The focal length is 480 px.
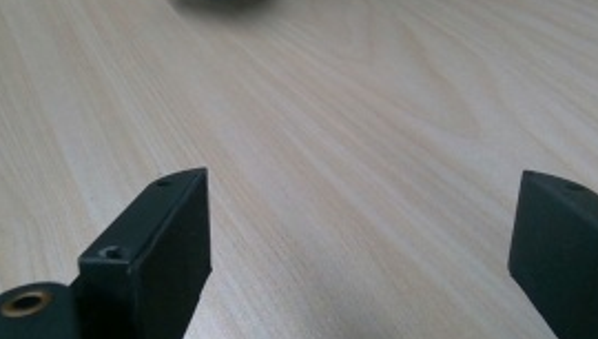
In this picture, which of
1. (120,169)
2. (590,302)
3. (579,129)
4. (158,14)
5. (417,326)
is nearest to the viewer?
(590,302)

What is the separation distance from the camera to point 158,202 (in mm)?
84

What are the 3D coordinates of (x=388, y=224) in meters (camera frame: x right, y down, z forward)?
(0.029, 0.018, 0.155)

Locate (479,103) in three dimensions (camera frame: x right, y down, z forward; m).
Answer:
(0.065, -0.024, 0.172)

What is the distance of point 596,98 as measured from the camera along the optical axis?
0.161m

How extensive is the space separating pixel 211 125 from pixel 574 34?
0.477 feet

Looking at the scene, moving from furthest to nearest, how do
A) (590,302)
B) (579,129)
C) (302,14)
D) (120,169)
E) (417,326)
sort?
(302,14) > (120,169) > (579,129) > (417,326) > (590,302)

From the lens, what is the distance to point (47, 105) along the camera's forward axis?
0.229 metres

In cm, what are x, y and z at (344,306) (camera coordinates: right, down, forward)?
(1.4, 4.1, 14.4)

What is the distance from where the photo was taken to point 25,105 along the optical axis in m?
0.233

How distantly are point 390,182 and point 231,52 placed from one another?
10.1 centimetres

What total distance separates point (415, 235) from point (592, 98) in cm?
7.9

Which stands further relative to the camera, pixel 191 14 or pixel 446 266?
pixel 191 14

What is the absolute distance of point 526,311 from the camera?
0.430 ft

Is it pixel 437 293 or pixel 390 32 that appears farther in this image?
pixel 390 32

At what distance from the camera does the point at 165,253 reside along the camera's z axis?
0.251 ft

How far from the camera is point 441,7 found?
20.2 centimetres

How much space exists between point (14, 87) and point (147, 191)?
197 mm

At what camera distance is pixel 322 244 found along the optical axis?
0.514 ft

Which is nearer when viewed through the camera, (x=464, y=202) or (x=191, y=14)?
(x=464, y=202)

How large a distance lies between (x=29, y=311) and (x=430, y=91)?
0.151m

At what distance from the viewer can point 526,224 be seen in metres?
0.092

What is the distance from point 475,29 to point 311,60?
6.8cm
